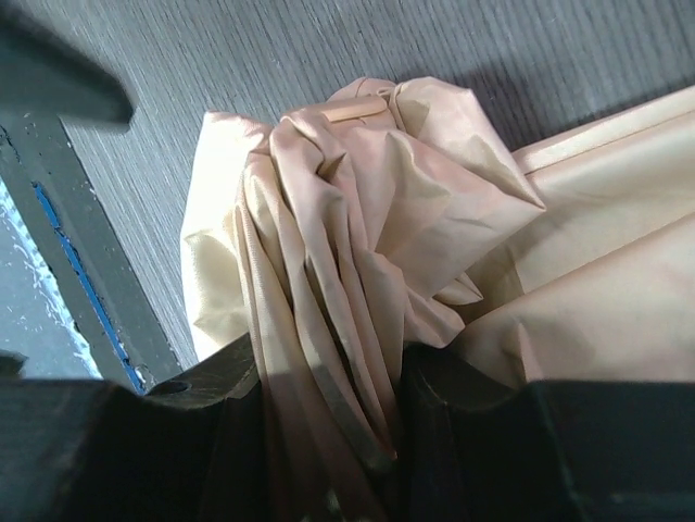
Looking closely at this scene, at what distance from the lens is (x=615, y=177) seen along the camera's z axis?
7.6 centimetres

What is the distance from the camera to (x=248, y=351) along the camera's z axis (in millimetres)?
91

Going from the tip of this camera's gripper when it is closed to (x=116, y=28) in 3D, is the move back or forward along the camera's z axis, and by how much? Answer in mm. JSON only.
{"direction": "forward", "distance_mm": 36}

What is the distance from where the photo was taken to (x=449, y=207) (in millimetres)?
73

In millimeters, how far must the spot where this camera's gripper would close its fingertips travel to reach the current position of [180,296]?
117

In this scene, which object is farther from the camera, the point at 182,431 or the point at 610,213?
the point at 610,213

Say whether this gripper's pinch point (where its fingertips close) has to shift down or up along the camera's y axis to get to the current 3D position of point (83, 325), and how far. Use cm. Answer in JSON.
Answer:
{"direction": "down", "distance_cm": 3.0}

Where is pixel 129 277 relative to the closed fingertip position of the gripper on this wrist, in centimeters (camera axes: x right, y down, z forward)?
(-12.7, -0.8, 10.1)

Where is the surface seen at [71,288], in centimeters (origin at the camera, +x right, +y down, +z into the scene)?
(-19.8, 2.0, 30.0)

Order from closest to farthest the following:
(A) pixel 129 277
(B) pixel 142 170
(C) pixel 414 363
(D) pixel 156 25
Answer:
(C) pixel 414 363 → (D) pixel 156 25 → (B) pixel 142 170 → (A) pixel 129 277

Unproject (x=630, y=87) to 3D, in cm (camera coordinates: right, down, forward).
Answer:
(6.4, -3.9, 9.6)

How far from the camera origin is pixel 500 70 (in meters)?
0.11

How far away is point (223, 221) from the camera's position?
0.303ft

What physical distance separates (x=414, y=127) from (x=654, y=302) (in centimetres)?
5.3

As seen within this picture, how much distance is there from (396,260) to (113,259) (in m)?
0.23

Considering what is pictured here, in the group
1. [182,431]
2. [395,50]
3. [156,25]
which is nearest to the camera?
[182,431]

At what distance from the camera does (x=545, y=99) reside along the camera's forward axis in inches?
4.15

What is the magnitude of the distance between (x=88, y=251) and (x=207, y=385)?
0.792 ft

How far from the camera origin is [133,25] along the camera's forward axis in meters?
0.18

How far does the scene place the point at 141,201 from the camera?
21.8 centimetres

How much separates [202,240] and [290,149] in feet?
0.13

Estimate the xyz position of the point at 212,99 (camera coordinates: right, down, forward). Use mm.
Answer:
(-54, -64, 167)

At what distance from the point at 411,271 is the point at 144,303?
0.22 m

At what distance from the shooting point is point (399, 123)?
8.6 centimetres

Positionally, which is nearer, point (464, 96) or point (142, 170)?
point (464, 96)

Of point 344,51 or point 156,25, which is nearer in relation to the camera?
point 344,51
